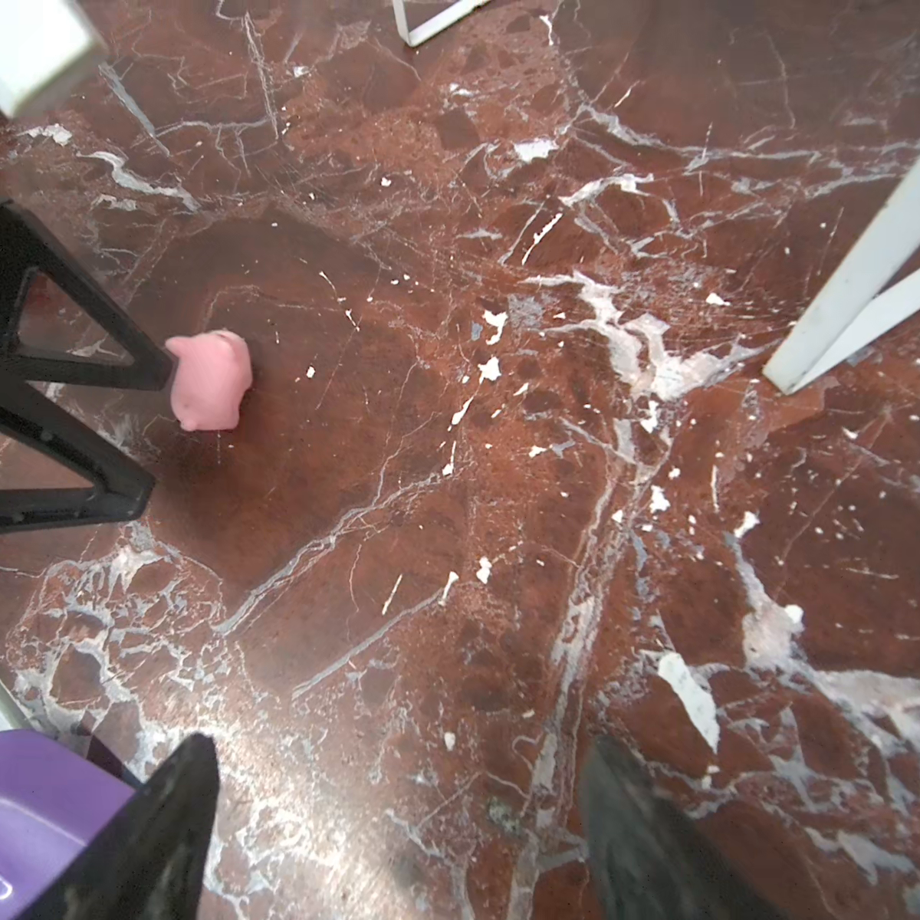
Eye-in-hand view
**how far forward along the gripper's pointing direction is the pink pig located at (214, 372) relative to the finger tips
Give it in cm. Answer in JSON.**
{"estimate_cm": 15.8}

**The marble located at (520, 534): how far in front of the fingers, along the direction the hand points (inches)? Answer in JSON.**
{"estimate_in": 4.0}

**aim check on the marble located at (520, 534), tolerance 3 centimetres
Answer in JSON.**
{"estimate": false}

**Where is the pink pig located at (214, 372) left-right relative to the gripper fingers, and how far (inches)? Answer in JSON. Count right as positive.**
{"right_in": -3.0}

